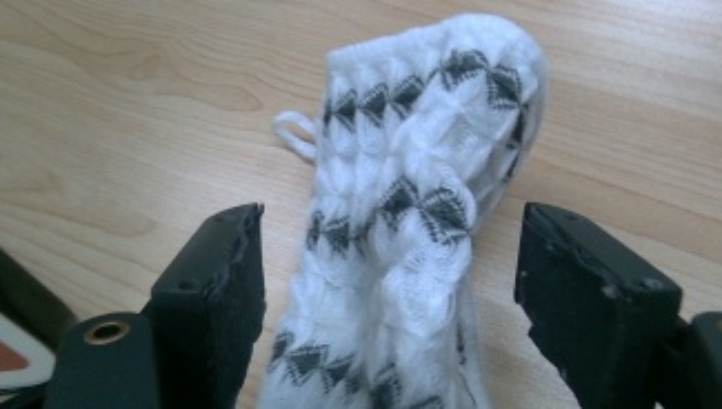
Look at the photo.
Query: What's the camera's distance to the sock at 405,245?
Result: 8.7 centimeters.
